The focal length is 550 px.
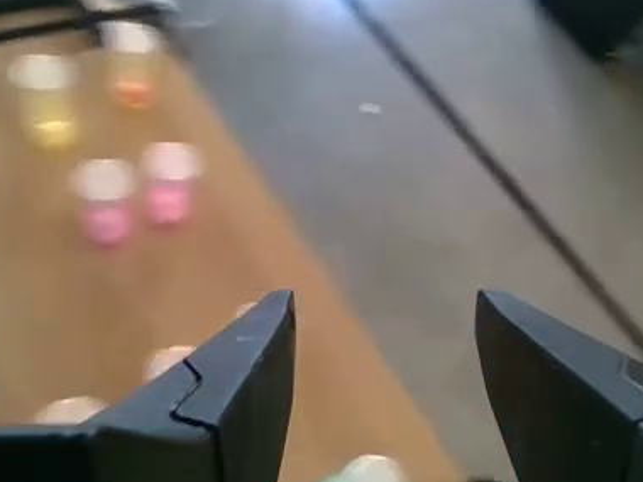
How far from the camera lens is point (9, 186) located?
0.341 metres

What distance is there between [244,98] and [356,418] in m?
1.478

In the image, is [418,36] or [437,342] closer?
[437,342]

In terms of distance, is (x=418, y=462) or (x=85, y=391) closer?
(x=85, y=391)

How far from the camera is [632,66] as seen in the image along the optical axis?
97.36 inches

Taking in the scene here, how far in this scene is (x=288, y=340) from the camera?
93 millimetres

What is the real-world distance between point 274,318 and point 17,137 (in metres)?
0.336

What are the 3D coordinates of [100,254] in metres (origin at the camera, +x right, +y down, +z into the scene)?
(-0.134, 0.008, 0.339)

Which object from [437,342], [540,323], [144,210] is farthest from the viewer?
[437,342]

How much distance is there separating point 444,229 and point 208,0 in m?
1.100

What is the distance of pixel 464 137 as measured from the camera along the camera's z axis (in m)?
1.912

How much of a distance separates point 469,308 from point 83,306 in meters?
1.393

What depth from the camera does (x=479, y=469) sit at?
1374mm

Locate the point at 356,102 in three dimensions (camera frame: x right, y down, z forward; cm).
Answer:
(11.9, -46.8, 182.8)

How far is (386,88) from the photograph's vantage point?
6.252ft

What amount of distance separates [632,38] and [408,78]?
132.8 cm

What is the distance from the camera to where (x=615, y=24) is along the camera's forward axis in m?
2.275

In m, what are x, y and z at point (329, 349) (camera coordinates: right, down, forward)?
(0.005, 0.069, 0.355)

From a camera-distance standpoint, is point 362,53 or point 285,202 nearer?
point 285,202

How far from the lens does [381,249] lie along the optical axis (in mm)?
1587

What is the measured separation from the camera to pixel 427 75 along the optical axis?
2006 millimetres

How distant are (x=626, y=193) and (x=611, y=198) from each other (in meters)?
0.093

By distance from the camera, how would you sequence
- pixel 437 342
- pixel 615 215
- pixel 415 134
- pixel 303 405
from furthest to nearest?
pixel 615 215 > pixel 415 134 > pixel 437 342 > pixel 303 405
